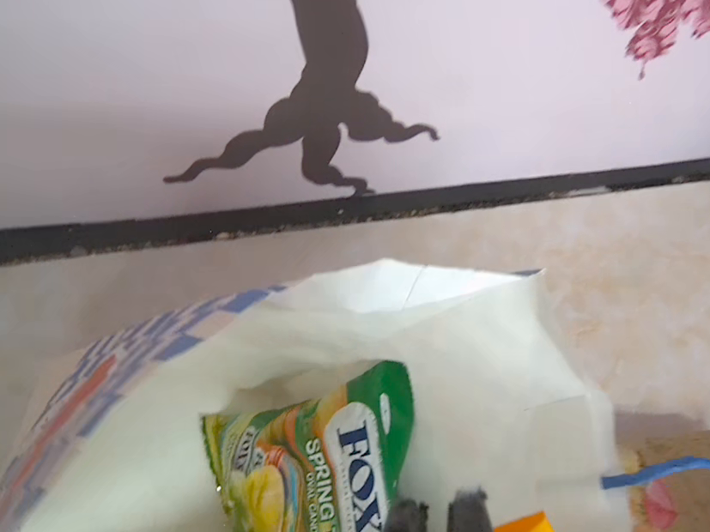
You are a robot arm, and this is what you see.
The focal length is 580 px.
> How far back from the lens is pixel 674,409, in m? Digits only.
0.516
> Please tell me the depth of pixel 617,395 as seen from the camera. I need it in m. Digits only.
0.514
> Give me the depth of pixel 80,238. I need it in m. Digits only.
0.522
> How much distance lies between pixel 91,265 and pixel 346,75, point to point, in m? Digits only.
0.251
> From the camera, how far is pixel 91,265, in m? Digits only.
0.495
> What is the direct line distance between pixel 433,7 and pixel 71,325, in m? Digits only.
0.357
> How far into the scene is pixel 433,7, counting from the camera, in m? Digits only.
0.432
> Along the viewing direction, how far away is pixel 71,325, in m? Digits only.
0.470
